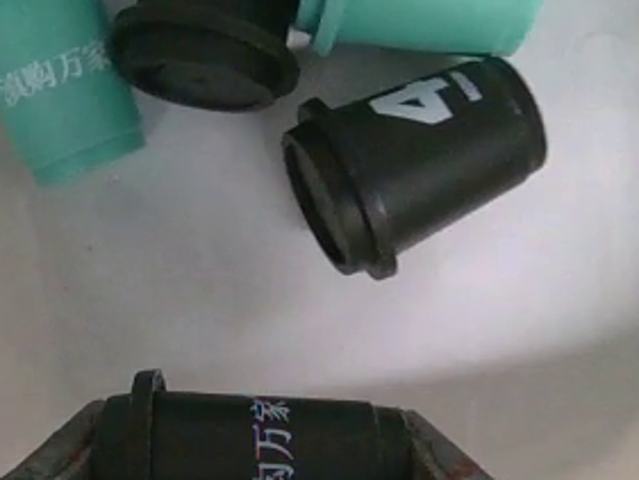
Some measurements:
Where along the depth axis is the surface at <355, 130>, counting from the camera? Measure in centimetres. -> about 16.2 cm
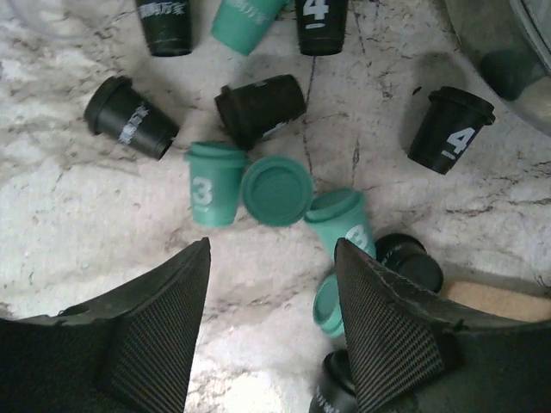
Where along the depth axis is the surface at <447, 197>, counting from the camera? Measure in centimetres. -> about 21.2 cm
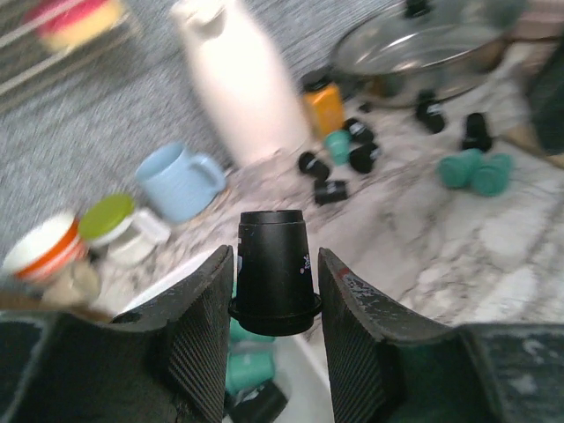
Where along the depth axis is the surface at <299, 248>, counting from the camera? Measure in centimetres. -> about 12.7 cm
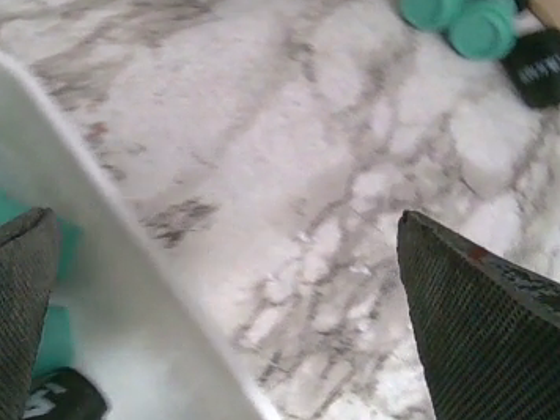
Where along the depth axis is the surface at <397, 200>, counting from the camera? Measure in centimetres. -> about 32.5 cm
